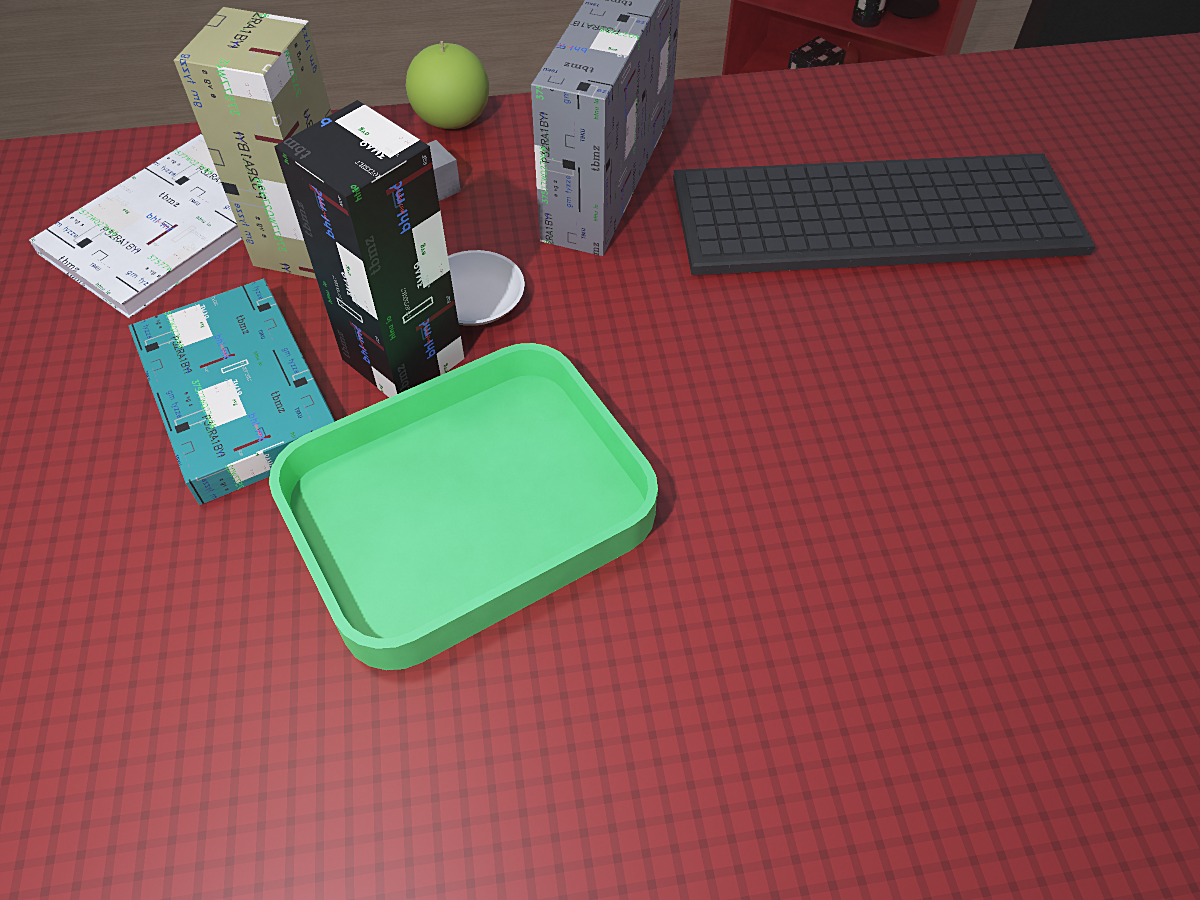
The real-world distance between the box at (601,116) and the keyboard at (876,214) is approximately 28.0 cm.
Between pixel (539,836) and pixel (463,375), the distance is 33.5 cm.
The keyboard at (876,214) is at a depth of 85.8 cm.
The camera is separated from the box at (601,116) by 73.2 cm.
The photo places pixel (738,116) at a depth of 96.9 cm.
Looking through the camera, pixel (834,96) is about 99.0 cm away.
